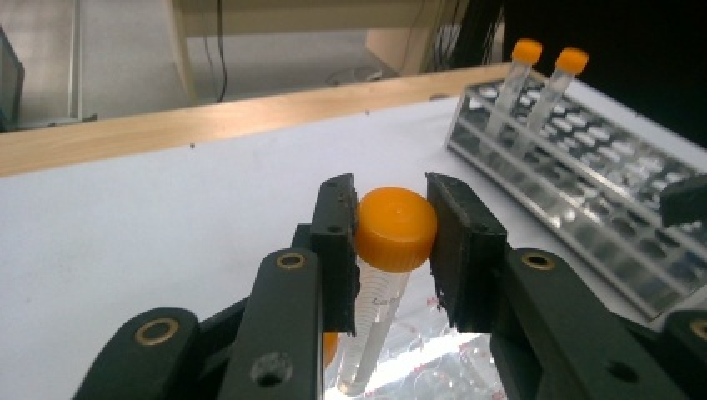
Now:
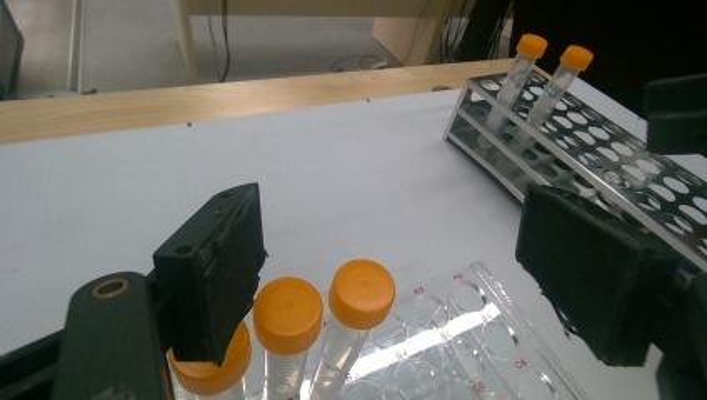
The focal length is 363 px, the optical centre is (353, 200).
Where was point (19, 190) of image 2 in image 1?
[28, 220]
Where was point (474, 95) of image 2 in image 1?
[472, 103]
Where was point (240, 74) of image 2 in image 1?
[238, 92]
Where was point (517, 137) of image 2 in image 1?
[518, 142]
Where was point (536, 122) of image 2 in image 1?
[535, 126]
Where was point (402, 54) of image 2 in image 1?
[397, 64]
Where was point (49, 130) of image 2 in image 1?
[55, 159]
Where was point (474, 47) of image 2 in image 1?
[468, 53]
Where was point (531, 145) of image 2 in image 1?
[531, 149]
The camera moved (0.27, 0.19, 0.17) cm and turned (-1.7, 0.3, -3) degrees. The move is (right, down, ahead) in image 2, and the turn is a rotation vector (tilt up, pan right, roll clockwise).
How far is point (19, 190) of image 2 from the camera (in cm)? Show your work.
Match in image 1: (28, 220)
Lens distortion: small
Corrected for the turn = (28, 220) rotated by (1.7, -0.3, 3) degrees = (24, 192)
Disparity in x = 24 - 19 = 5 px, too small to triangulate
Depth by eye: about 26.2 cm
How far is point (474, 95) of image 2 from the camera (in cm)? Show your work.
Match in image 1: (472, 103)
Lens distortion: small
Corrected for the turn = (472, 103) rotated by (1.7, -0.3, 3) degrees = (476, 98)
Disparity in y = 98 - 95 = 3 px, too small to triangulate
Depth by eye: about 36.2 cm
